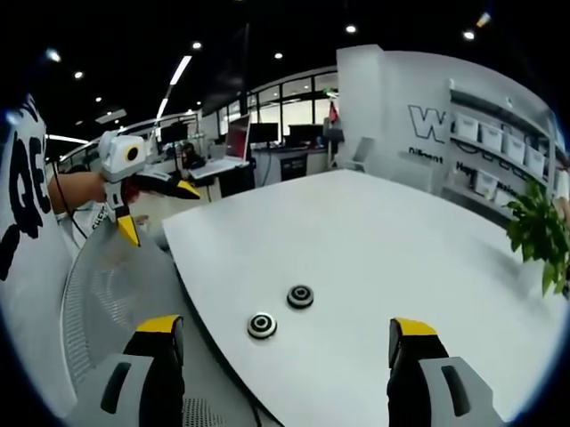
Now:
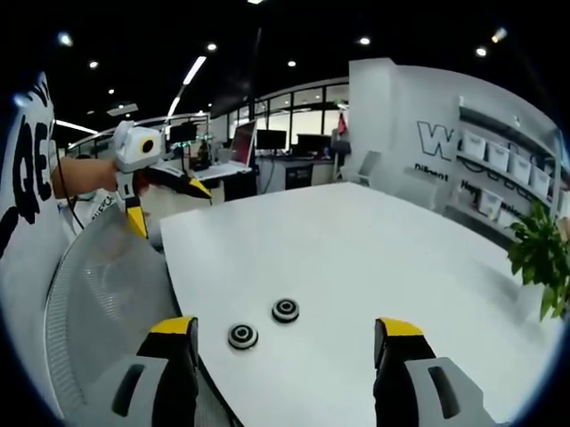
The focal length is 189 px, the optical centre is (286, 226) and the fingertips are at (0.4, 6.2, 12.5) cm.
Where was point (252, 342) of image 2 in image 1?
[271, 331]
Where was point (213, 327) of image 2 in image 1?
[232, 319]
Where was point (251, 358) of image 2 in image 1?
[271, 347]
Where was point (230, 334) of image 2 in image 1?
[249, 325]
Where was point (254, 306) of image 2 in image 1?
[269, 295]
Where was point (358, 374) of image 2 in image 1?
[373, 360]
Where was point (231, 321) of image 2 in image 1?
[249, 312]
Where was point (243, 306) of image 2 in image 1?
[258, 296]
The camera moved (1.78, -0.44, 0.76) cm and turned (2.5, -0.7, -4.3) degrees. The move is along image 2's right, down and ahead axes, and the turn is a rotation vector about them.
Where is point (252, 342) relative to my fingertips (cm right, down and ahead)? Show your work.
Match in image 1: (271, 331)
Lens distortion: too large to triangulate
Depth ≈ 21.8 cm
Right of the camera ≈ -4.7 cm
Down from the camera ≈ 15.7 cm
Offset = (right, down, depth) − fingertips = (-4.7, 15.7, 21.8) − (0.4, 6.2, 12.5) = (-5.1, 9.5, 9.3) cm
Between the fingers? no
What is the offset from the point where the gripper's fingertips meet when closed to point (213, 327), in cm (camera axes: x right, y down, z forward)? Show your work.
Match in image 1: (232, 319)
Lens distortion: too large to triangulate
Depth ≈ 24.8 cm
Right of the camera ≈ -11.4 cm
Down from the camera ≈ 15.8 cm
Offset = (right, down, depth) − fingertips = (-11.4, 15.8, 24.8) − (0.4, 6.2, 12.5) = (-11.8, 9.6, 12.3) cm
Between the fingers? no
